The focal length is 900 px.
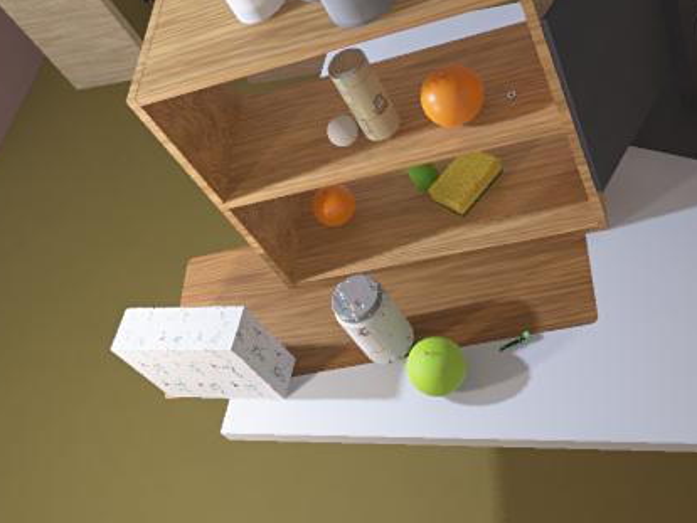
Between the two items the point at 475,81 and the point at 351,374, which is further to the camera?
the point at 351,374

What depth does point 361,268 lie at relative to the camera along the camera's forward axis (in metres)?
1.42

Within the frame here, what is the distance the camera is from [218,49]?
1.11m

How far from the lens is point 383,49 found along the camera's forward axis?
170.9cm

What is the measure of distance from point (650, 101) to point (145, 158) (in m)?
1.96

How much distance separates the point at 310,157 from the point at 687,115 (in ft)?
1.85

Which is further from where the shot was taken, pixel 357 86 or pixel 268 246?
pixel 268 246

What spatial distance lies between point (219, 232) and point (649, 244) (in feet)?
5.00

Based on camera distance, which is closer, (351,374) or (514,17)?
(351,374)

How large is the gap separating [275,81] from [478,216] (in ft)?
5.24

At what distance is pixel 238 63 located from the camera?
1075 mm

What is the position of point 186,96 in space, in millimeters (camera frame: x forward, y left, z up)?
(1241, 226, 230)

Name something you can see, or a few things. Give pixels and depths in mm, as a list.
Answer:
- sponge (465, 182): 1380 mm
- ball (342, 130): 1216 mm

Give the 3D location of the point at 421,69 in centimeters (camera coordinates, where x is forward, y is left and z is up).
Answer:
(127.3, -10.5, 27.5)

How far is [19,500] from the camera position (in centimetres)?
230.4

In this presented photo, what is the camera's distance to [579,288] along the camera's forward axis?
4.099ft

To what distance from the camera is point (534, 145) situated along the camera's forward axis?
140.7 centimetres

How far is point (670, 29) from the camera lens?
1.21 m
